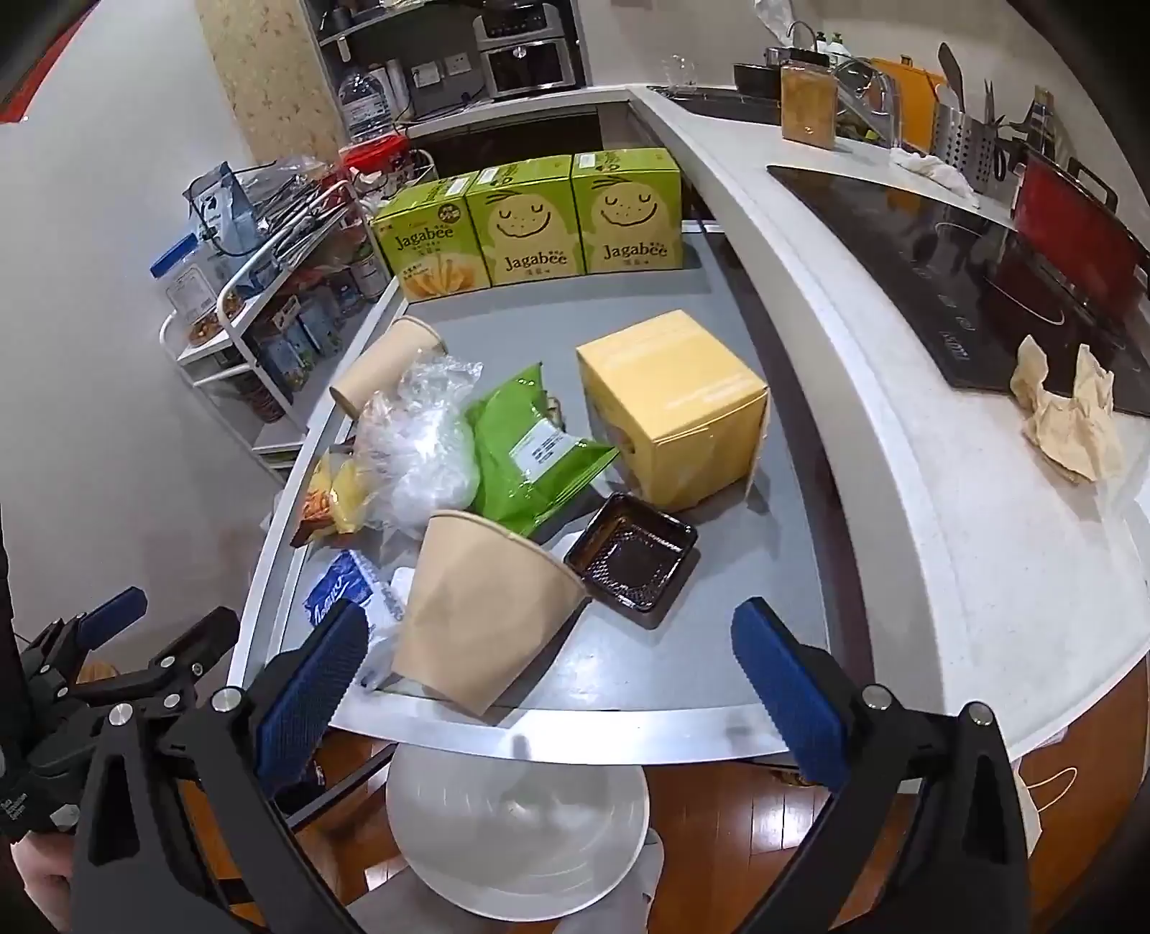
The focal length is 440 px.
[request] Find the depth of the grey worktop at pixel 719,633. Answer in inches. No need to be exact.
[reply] 8
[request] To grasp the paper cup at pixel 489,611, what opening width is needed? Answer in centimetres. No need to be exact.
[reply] 7
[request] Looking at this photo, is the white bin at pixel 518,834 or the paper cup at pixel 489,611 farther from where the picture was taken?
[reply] white bin
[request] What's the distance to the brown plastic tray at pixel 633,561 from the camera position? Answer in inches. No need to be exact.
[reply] 9
